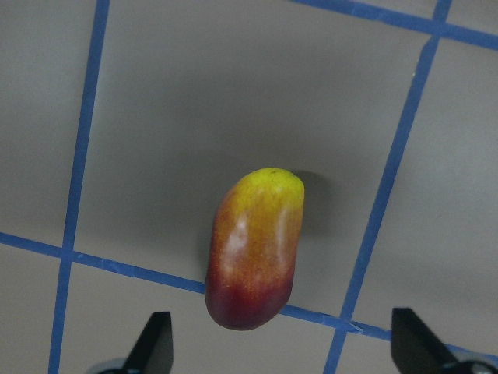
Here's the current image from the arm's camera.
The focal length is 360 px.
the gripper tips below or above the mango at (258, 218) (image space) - Below.
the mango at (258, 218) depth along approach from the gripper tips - 7 centimeters.
